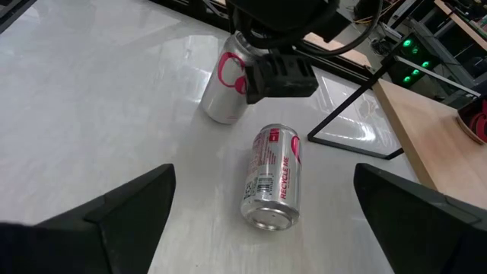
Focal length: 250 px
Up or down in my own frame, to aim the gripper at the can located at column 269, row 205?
The gripper should go down.

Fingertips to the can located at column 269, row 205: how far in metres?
Around 0.150 metres, I'd say.

